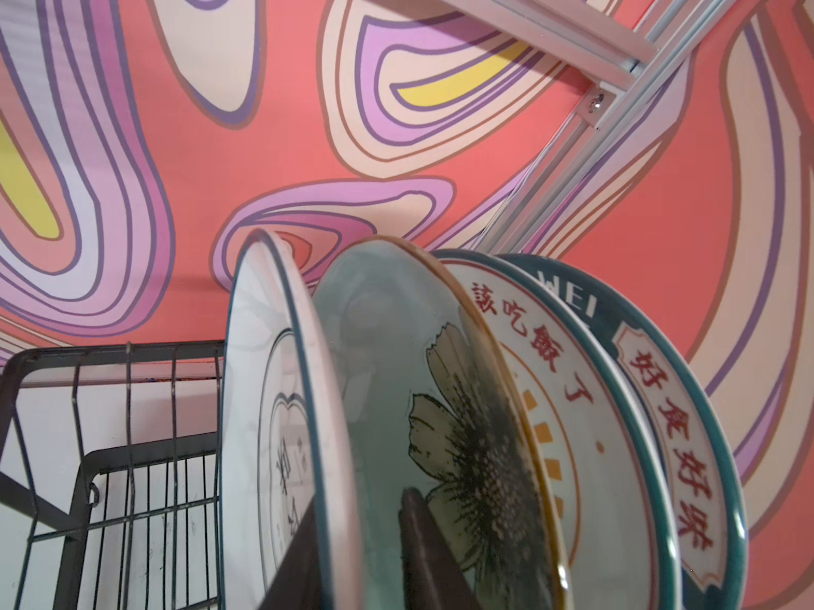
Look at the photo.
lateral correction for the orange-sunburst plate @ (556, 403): right
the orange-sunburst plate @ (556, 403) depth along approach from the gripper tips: 4.5 centimetres
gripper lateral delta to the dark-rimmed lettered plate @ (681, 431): 11.1 centimetres to the right
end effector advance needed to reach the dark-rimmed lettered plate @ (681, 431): 3.4 centimetres
